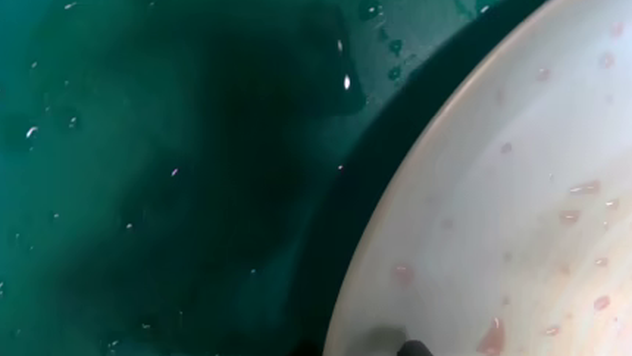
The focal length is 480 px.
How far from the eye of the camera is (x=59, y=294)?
101 millimetres

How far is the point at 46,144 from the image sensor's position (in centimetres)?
9.6

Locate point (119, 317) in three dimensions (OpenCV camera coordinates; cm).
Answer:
(-4.0, 2.9, 10.1)

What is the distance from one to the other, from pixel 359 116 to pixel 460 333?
50mm

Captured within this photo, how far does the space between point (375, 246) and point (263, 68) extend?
0.041 m

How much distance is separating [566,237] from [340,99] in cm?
5.5

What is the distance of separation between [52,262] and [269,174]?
4.7 centimetres

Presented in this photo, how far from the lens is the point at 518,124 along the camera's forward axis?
9.1cm

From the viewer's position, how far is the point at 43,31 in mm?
93

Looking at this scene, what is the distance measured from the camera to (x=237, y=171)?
0.315ft

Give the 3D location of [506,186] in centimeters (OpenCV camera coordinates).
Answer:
(3.8, 0.2, 9.3)

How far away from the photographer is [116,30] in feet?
0.304

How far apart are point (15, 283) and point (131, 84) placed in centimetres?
4.7

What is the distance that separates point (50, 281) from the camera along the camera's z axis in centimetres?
10.0

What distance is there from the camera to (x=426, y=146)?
0.302 ft

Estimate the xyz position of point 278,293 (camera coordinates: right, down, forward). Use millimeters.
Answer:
(-8, 24, 100)

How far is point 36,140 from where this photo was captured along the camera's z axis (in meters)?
0.096

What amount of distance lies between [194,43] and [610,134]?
0.275 ft
